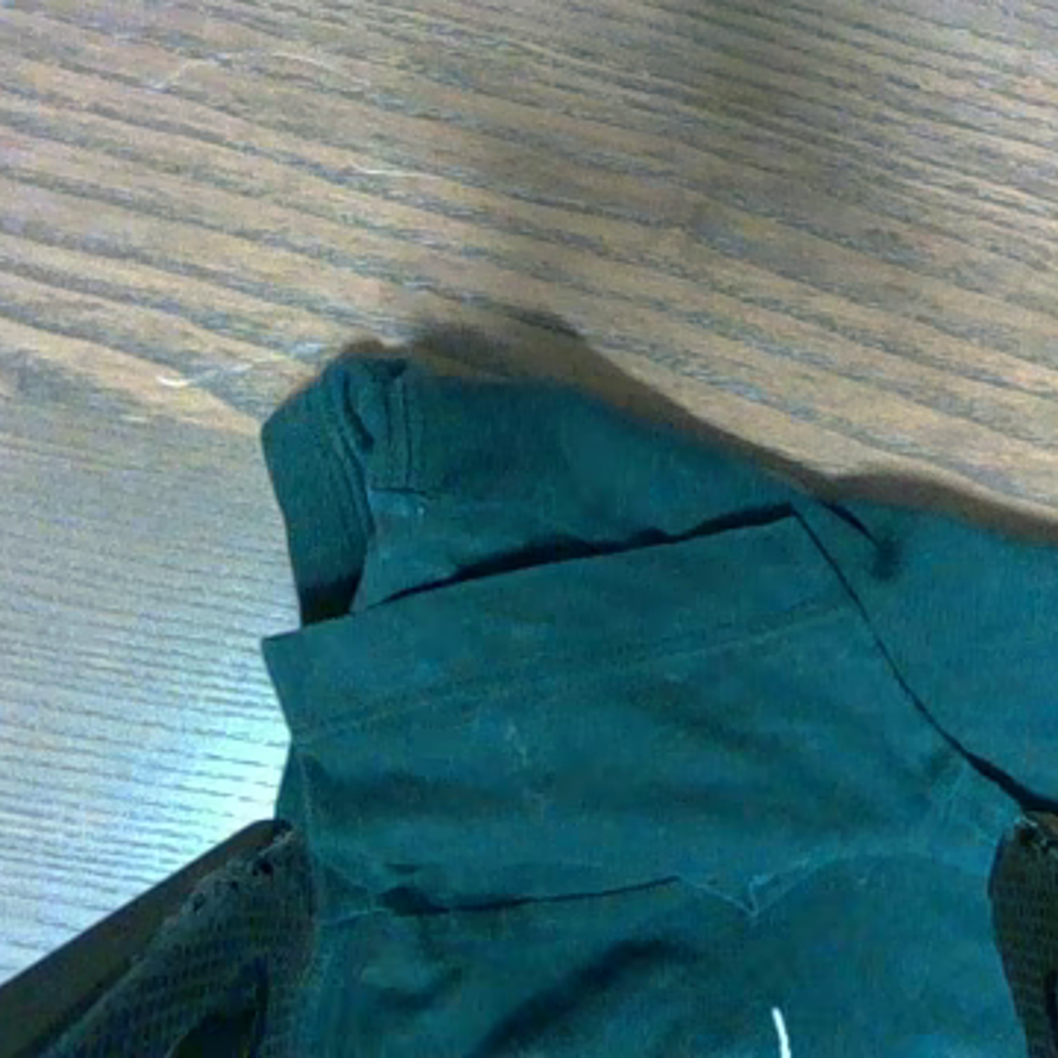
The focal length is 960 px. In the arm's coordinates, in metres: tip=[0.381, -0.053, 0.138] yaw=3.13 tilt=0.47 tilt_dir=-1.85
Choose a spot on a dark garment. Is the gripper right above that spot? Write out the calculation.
Dark garment: at (692, 700)
Where the gripper would land: (576, 664)
Error right in the picture ≈ 0.029 m
Error up in the picture ≈ -0.010 m
Picture right, in the arm's axes = (cos(yaw), sin(yaw)) = (cos(3.13), sin(3.13)) = (-1.000, 0.012)
Picture up, in the arm's axes = (-sin(yaw), cos(yaw)) = (-0.012, -1.000)
Move = error right × picture right + error up × picture up = 0.029 × (-1.000, 0.012) + (-0.010) × (-0.012, -1.000) = (-0.029, 0.010) m
Goal = tip + move = (0.381, -0.053) + (-0.029, 0.010) = (0.352, -0.043) m
Length of the move = √((-0.029)² + 0.010²) = 0.031 m
Lined up (within 0.02 m)? 0.031 ≥ 0.02, so no
